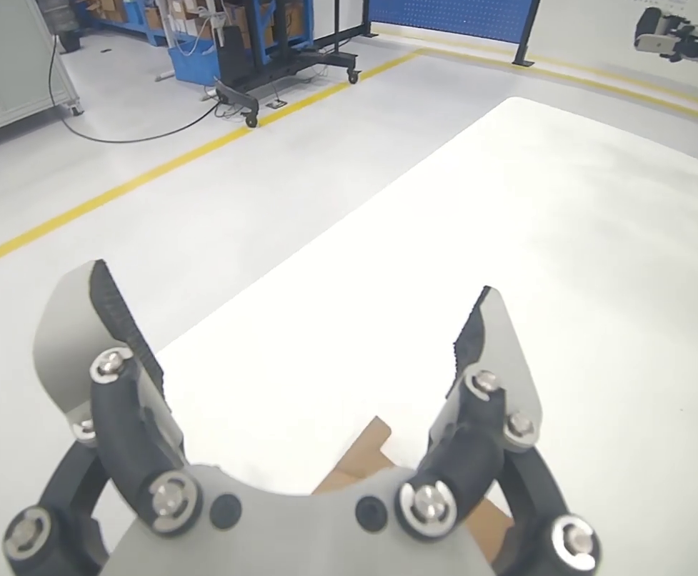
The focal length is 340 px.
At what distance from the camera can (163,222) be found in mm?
1369

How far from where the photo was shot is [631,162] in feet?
2.169

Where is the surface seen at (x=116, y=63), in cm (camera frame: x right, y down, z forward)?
(-217.9, -212.4, 278.3)

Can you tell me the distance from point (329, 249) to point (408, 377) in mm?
194

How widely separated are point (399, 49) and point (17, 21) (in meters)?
2.862

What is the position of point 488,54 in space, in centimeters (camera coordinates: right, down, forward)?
(118.8, -197.3, 290.5)

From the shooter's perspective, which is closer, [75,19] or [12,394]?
[12,394]

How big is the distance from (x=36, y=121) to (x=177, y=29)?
1.254 metres

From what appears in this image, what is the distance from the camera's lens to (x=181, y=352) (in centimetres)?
34.2

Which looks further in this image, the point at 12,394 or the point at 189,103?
the point at 189,103

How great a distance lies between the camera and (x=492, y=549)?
0.870 feet

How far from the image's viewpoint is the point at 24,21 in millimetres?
1555

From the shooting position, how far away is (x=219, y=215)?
140.9 centimetres

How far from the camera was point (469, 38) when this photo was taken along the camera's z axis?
287.8cm

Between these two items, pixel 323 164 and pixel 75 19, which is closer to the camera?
pixel 323 164

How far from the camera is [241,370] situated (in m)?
0.336

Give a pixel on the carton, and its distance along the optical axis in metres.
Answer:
(368, 457), 0.296 metres

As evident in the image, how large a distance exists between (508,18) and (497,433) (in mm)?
3472
